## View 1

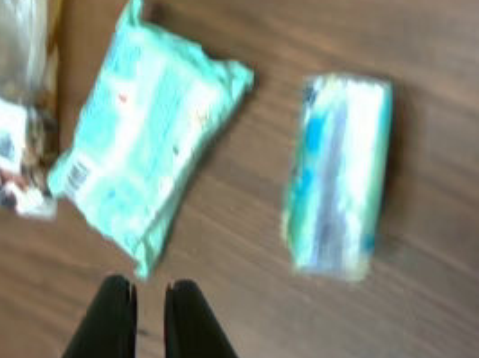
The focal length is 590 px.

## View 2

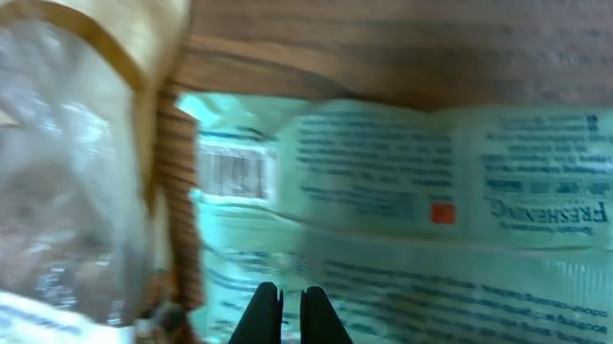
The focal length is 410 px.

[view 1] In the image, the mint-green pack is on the left.
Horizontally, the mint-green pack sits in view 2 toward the right.
